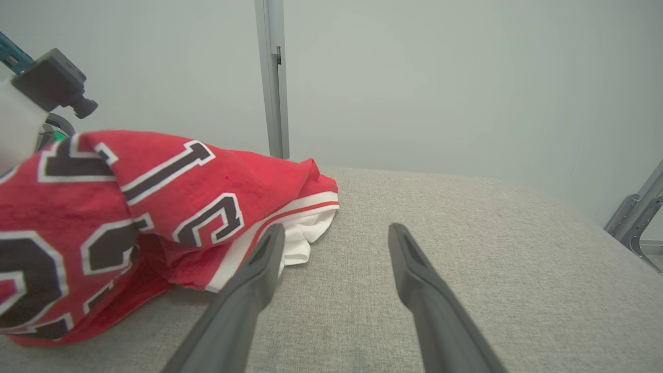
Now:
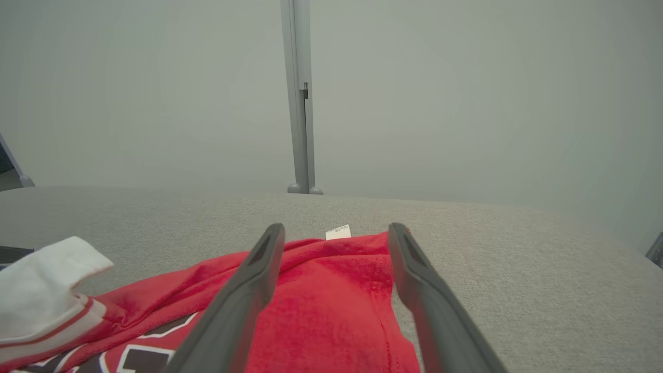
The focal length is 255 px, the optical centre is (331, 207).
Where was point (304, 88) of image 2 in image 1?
[277, 53]
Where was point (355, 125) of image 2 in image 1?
[330, 94]
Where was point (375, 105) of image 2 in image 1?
[351, 74]
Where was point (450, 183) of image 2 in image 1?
[424, 158]
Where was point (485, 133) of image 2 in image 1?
[458, 107]
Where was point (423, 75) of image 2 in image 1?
[400, 44]
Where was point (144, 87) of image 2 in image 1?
[101, 46]
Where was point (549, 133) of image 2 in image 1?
[519, 110]
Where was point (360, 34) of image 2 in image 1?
out of view
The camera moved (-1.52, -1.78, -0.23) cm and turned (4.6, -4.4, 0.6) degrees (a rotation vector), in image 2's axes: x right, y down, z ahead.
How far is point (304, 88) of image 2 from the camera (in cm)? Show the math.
Same point in image 1: (277, 53)
Lens distortion: small
Corrected for the turn = (277, 53) rotated by (-4.6, 4.4, -0.6) degrees = (298, 82)
Disparity in x = 298 - 304 = -6 px, too small to triangulate
Depth by eye ~ 60.0 cm
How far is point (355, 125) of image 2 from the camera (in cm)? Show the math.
Same point in image 1: (330, 94)
Lens distortion: small
Corrected for the turn = (330, 94) rotated by (-4.6, 4.4, -0.6) degrees = (348, 117)
Disparity in y = 117 - 125 = -8 px, too small to triangulate
Depth by eye ~ 62.0 cm
